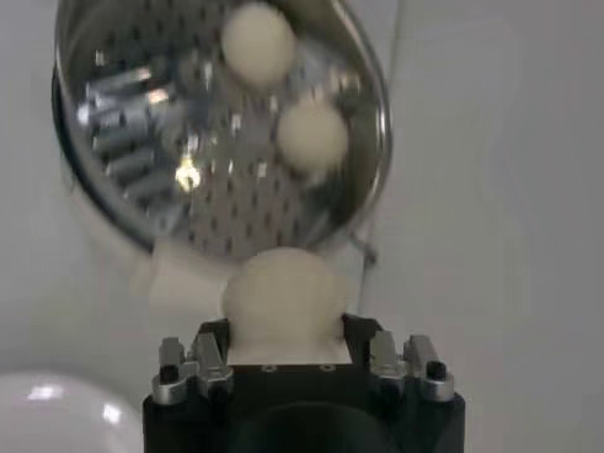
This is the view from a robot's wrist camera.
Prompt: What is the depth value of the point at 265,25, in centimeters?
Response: 38 centimeters

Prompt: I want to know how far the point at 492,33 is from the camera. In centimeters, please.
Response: 61 centimeters

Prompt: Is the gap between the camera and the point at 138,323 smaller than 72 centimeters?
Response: yes

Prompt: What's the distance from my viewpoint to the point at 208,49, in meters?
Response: 0.39 meters

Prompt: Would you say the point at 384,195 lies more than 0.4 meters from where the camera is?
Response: yes

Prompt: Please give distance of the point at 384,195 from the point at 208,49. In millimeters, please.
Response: 387 millimeters

